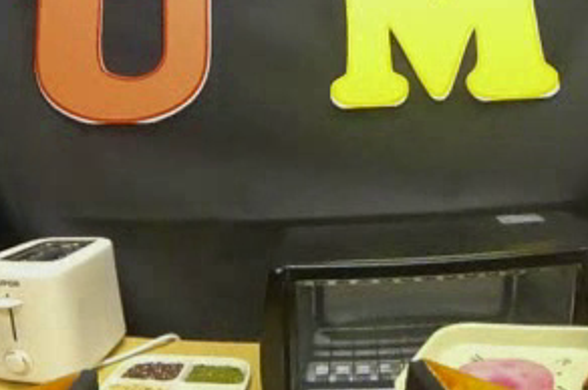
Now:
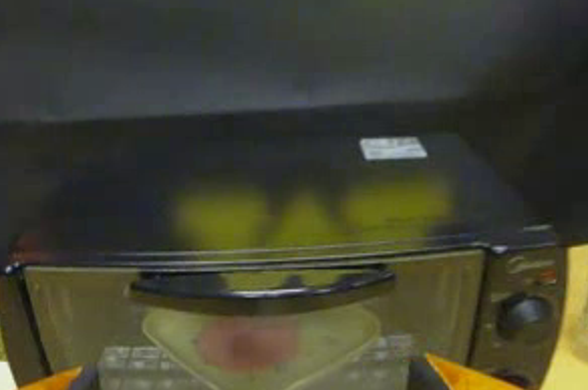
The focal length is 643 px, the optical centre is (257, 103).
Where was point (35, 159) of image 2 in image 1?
[230, 248]
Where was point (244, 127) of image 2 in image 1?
[401, 225]
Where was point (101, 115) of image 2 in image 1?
[289, 214]
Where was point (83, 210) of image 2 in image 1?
[317, 250]
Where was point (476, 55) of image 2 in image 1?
[577, 166]
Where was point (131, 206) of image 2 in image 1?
[350, 249]
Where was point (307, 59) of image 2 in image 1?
[449, 171]
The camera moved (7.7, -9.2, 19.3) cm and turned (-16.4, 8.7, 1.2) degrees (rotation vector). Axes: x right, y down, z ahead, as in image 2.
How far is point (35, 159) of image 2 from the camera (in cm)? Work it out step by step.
In image 1: (230, 248)
Lens distortion: too large to triangulate
Estimated depth ≈ 67.0 cm
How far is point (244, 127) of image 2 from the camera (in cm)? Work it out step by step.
In image 1: (401, 225)
Lens distortion: too large to triangulate
Estimated depth ≈ 67.2 cm
